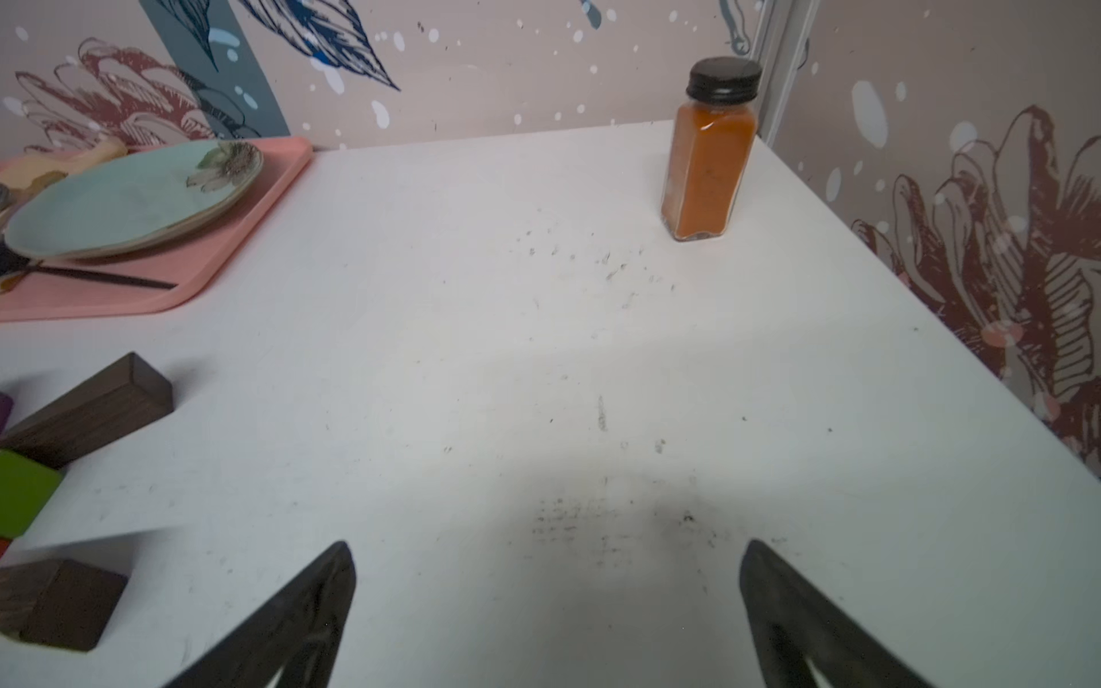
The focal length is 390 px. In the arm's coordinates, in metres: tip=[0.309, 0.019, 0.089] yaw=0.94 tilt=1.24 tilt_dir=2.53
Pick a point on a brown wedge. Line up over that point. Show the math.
Brown wedge: at (90, 411)
Spot straight below the gripper: (556, 629)
Error right in the image: about -0.244 m
Error up in the image: about 0.083 m
Image right, in the arm's axes = (cos(yaw), sin(yaw)) = (cos(0.94), sin(0.94)) = (0.590, 0.808)
Image up, in the arm's axes = (-sin(yaw), cos(yaw)) = (-0.808, 0.590)
Move = error right * image right + error up * image up = -0.244 * (0.590, 0.808) + 0.083 * (-0.808, 0.590) = (-0.211, -0.148) m
Goal = tip + move = (0.309, 0.019) + (-0.211, -0.148) = (0.098, -0.129) m
Distance to move = sqrt((-0.211)^2 + (-0.148)^2) = 0.258 m
Lined up before the move (within 0.02 m)? 0.258 >= 0.02, so no
